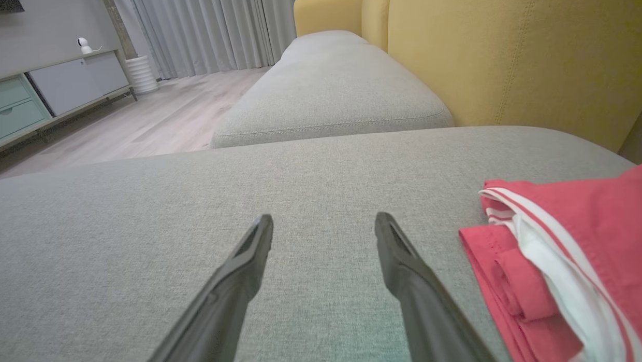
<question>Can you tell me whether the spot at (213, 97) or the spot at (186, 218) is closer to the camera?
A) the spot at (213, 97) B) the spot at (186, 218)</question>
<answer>B</answer>
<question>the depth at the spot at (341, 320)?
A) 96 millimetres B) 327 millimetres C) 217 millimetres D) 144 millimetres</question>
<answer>D</answer>
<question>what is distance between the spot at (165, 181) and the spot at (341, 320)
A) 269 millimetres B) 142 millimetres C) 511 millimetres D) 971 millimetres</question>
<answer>A</answer>
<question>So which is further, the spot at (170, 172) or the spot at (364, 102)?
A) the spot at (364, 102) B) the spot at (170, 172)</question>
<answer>A</answer>
